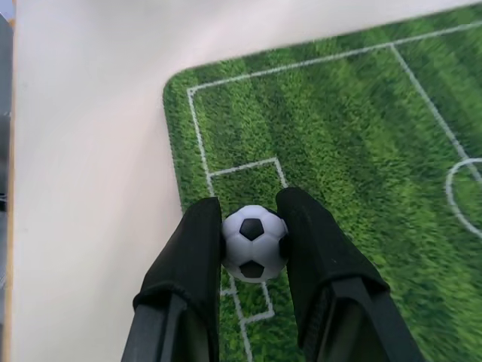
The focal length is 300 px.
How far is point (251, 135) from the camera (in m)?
0.143
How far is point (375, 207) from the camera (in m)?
0.124
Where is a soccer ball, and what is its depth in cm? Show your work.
Position in the image: (254, 242)
Edge pixels: (254, 282), (255, 205)
Size in pixels = sqrt((255 - 254)^2 + (282 - 205)^2) = 77 px
Actual size ≈ 2.2 cm
Distance = focal length * actual size / size in pixels = 300 * 2.2 / 77 = 8.6 cm
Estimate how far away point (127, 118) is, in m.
0.151
